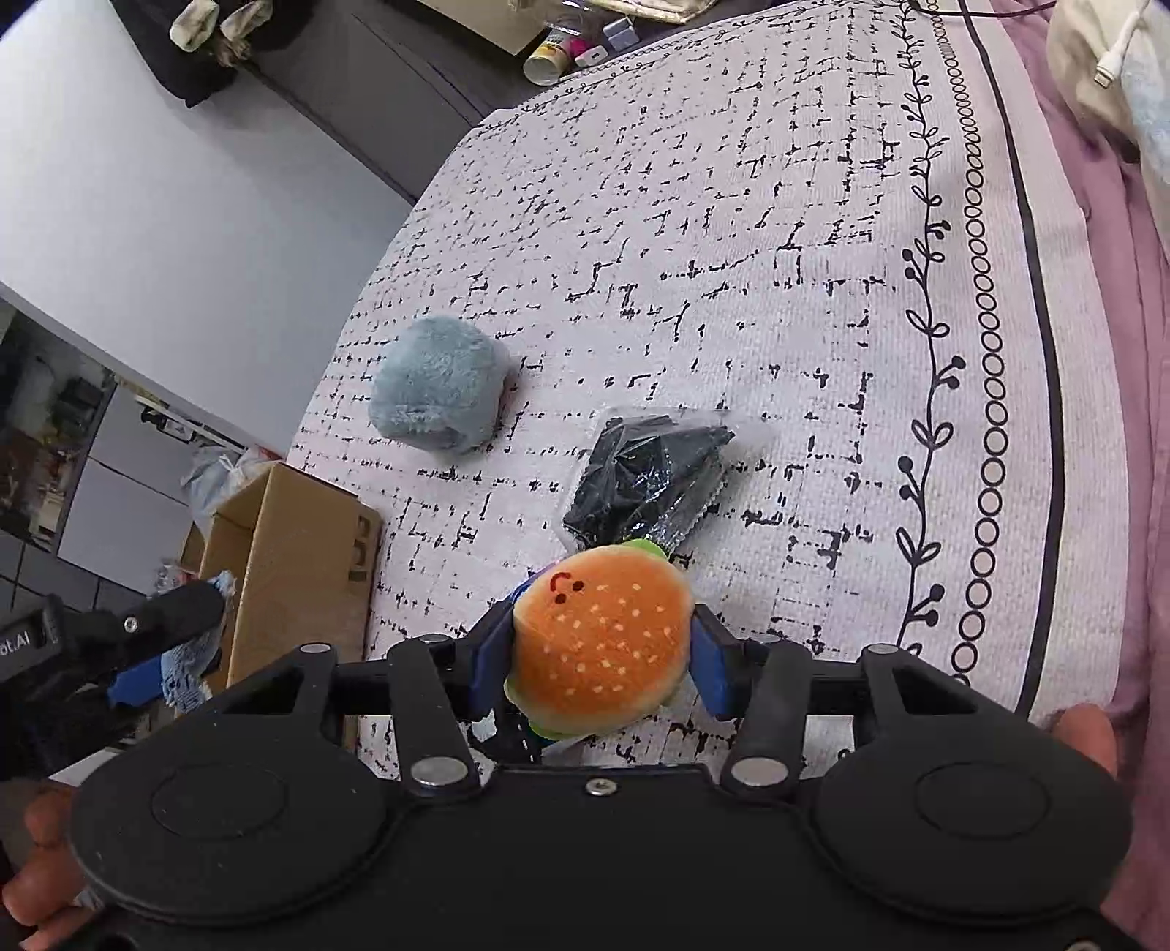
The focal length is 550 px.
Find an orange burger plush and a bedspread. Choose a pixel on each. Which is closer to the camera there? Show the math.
Orange burger plush: pixel (603, 648), depth: about 11.4 cm
Bedspread: pixel (732, 255), depth: about 26.2 cm
Comparison: 11.4 < 26.2
Closer: orange burger plush
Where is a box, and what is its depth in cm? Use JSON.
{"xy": [292, 564], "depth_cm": 31.5}
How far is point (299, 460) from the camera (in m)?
0.528
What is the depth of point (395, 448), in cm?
41.7
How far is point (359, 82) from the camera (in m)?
1.097
